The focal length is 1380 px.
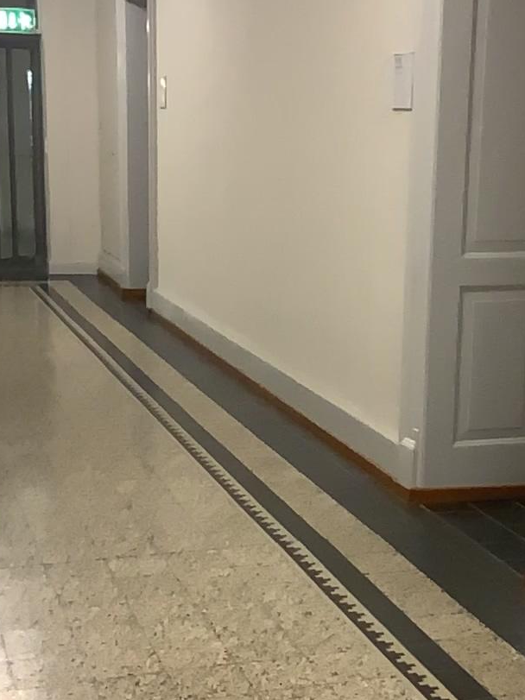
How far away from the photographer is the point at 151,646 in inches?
154

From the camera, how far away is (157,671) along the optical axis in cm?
373

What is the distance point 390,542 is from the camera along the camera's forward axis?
4.91 m

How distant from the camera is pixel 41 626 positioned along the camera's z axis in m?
4.04
